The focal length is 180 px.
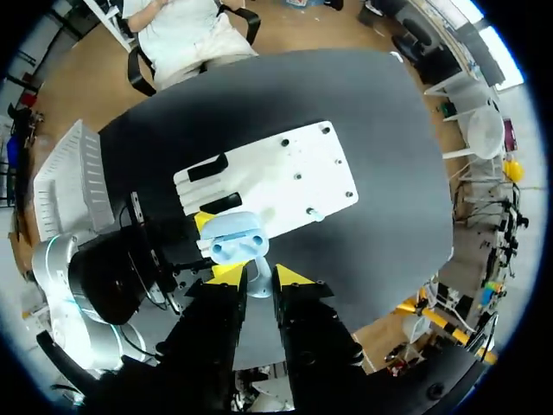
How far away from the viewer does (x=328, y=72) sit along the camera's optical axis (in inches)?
11.91

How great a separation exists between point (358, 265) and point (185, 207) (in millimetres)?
346

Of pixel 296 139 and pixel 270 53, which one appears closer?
pixel 296 139

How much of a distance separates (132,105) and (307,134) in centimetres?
142.7

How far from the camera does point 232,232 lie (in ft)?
0.42

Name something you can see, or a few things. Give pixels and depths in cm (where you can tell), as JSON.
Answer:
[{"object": "open case", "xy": [235, 239], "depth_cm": 13.8}, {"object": "earbud", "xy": [258, 284]}]

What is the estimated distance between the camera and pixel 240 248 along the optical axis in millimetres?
140

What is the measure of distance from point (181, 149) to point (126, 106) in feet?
4.37

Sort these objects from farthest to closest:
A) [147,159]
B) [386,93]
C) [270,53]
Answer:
[270,53] > [386,93] > [147,159]

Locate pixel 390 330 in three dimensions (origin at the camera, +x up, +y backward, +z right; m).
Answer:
(-1.362, -1.228, 1.303)

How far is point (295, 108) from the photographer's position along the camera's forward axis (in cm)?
30.1

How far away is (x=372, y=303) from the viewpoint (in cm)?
33.1

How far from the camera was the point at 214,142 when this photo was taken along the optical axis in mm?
295

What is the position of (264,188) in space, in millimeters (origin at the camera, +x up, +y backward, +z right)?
(22, -296, -3)

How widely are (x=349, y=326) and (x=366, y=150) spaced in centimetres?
40.1

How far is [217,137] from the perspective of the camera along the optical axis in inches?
11.60

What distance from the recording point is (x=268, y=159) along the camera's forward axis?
11.61 inches

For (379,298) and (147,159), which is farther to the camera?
(379,298)
